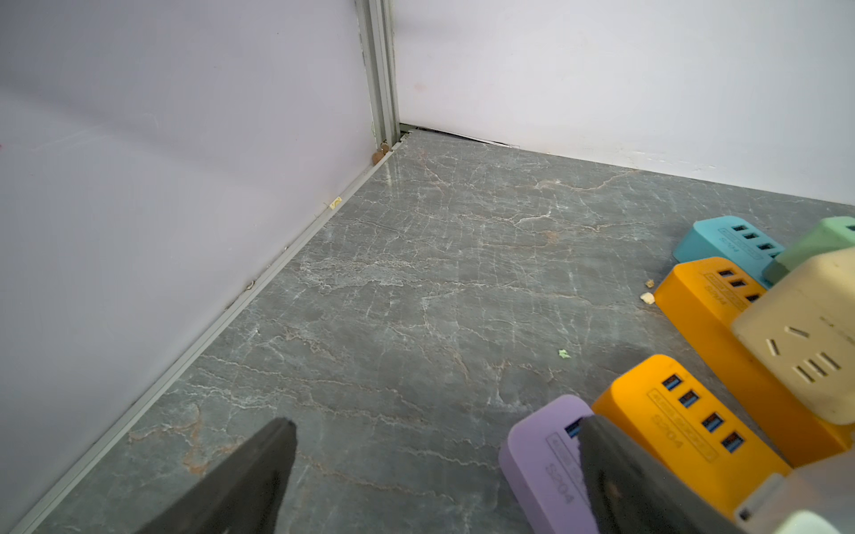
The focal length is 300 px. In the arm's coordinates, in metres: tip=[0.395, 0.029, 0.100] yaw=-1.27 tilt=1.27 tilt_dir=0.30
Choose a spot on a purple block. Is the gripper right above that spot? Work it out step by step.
Purple block: at (538, 458)
Spot straight below the gripper: (431, 497)
Error right in the picture ≈ 0.052 m
Error up in the picture ≈ 0.008 m
Picture right, in the arm's axes = (cos(yaw), sin(yaw)) = (cos(-1.27), sin(-1.27)) = (0.296, -0.955)
Picture up, in the arm's axes = (-sin(yaw), cos(yaw)) = (0.955, 0.296)
Move = error right × picture right + error up × picture up = 0.052 × (0.296, -0.955) + 0.008 × (0.955, 0.296) = (0.023, -0.047) m
Goal = tip + move = (0.395, 0.029) + (0.023, -0.047) = (0.418, -0.018) m
Length of the move = √(0.023² + (-0.047)²) = 0.052 m
Lined up (within 0.02 m)? 0.052 ≥ 0.02, so no
